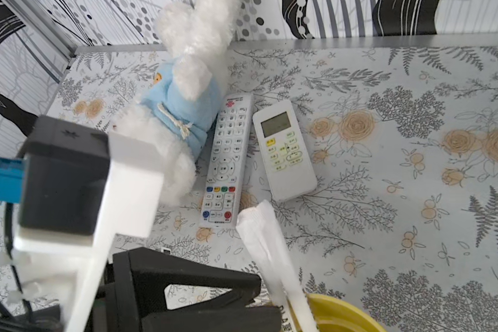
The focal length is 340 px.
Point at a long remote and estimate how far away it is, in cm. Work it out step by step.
Pixel: (228, 156)
Endpoints: (217, 225), (238, 94)
Size in the image = sqrt((238 - 217)^2 + (225 - 94)^2) = 133 px
Actual size ≈ 17.5 cm
Distance from the camera = focal length * actual size / size in the image = 340 * 17.5 / 133 = 44.7 cm
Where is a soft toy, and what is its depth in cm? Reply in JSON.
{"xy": [172, 117], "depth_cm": 40.4}
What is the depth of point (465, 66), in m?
0.379
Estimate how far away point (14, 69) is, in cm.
68.6
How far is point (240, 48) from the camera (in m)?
0.544
